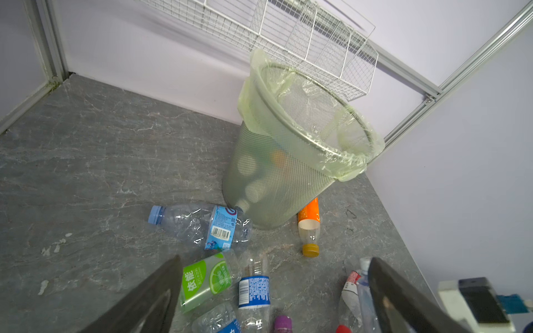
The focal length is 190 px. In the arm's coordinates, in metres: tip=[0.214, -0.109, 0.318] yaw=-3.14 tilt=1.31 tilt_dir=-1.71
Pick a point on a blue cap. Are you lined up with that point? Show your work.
Blue cap: at (154, 214)
Spot straight below the gripper: below the image
Offset right in the image ≈ -0.096 m
Offset up in the image ≈ 0.160 m
Image right, in the arm's axes = (cos(yaw), sin(yaw)) = (cos(-3.14), sin(-3.14)) = (-1.000, -0.002)
Image up, in the arm's axes = (-sin(yaw), cos(yaw)) = (0.002, -1.000)
Move = offset right * image right + offset up * image up = -0.096 * (-1.000, -0.002) + 0.160 * (0.002, -1.000) = (0.096, -0.160) m
New position = tip + move = (0.214, -0.109) + (0.096, -0.160) = (0.310, -0.269) m
Distance to move = sqrt(0.096^2 + (-0.160)^2) = 0.187 m
Lined up (within 0.02 m)? 0.187 >= 0.02, so no
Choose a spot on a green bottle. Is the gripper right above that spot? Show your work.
Green bottle: at (211, 274)
Spot straight below the gripper: below the image
Offset right in the image ≈ 0.024 m
Offset up in the image ≈ 0.075 m
Image right, in the arm's axes = (cos(yaw), sin(yaw)) = (cos(-3.14), sin(-3.14)) = (-1.000, -0.002)
Image up, in the arm's axes = (-sin(yaw), cos(yaw)) = (0.002, -1.000)
Move = offset right * image right + offset up * image up = 0.024 * (-1.000, -0.002) + 0.075 * (0.002, -1.000) = (-0.024, -0.075) m
New position = tip + move = (0.214, -0.109) + (-0.024, -0.075) = (0.190, -0.184) m
Distance to move = sqrt((-0.024)^2 + (-0.075)^2) = 0.079 m
Lined up (within 0.02 m)? 0.079 >= 0.02, so no
